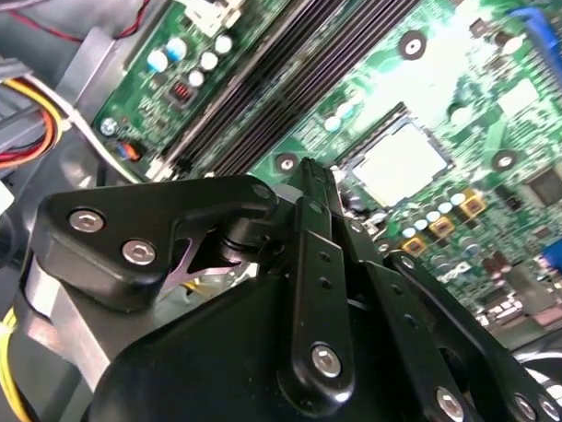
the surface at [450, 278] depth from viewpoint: 22 centimeters.
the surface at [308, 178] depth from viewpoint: 15 centimeters.
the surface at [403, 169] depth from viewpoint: 17 centimeters.
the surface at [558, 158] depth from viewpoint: 17 centimeters.
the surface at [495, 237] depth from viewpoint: 20 centimeters.
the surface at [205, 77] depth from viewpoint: 15 centimeters.
